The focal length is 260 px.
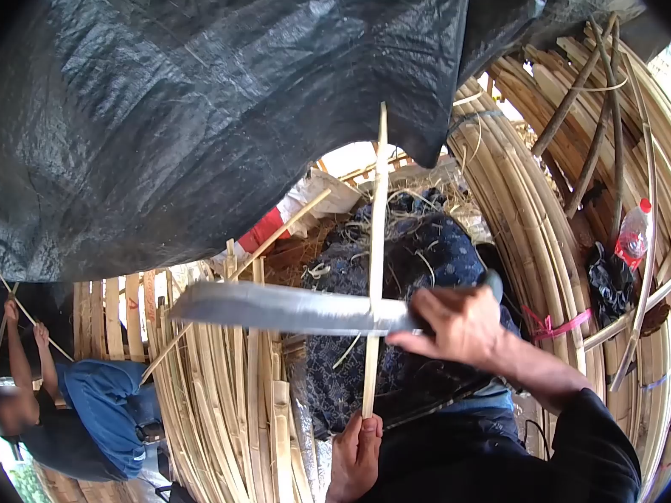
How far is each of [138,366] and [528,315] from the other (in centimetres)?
127.6

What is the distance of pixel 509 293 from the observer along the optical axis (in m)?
0.479

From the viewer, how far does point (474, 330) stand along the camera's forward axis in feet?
0.798

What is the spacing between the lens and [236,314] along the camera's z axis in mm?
230

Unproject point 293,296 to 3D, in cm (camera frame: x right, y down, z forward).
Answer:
(-4.0, 4.2, 24.3)

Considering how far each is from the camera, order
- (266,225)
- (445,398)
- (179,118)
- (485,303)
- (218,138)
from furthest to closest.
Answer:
(266,225), (218,138), (179,118), (445,398), (485,303)

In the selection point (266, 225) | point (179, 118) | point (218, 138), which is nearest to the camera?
point (179, 118)

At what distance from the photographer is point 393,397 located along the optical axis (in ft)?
1.321

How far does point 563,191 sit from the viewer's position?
0.511 m

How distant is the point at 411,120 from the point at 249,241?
2.335 feet

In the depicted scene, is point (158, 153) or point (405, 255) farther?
point (405, 255)

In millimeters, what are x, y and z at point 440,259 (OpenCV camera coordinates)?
(206, 15, 485)

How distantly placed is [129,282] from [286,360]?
2.595 ft

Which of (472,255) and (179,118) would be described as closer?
(179,118)

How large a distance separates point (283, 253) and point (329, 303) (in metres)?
0.931

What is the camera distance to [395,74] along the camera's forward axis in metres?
0.476

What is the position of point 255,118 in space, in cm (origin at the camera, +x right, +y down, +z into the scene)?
(-16.4, -27.5, 47.2)

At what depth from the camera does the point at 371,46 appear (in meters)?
0.433

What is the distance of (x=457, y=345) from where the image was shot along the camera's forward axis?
244 millimetres

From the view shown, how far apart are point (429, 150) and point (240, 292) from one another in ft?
1.963

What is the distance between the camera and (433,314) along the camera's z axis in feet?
0.831

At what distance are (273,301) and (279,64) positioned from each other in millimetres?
425

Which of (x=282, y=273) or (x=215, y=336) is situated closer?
(x=215, y=336)
